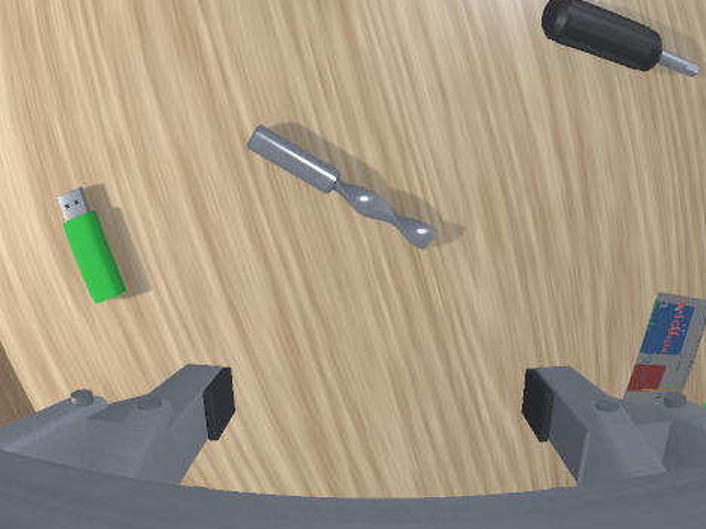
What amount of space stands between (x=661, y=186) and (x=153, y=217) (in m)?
0.266

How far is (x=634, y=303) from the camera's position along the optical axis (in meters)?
0.255

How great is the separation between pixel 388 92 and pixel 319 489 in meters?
0.209

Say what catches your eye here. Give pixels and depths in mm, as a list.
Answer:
- plug (89,247): 204 mm
- card (667,347): 265 mm
- screwdriver (608,35): 192 mm

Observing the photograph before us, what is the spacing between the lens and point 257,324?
0.759 ft

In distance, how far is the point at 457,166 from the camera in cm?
22.5

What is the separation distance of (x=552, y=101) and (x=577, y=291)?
10.1 centimetres

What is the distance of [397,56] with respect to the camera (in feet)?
0.687

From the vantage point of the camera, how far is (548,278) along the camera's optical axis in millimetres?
244

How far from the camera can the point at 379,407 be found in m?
0.249

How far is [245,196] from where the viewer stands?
0.217 metres

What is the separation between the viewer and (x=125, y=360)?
0.747 feet

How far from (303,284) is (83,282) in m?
0.108

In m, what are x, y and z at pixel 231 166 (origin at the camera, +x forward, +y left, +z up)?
(0.213, 0.054, 0.043)

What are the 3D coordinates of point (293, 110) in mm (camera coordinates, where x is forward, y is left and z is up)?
(210, 27, 67)
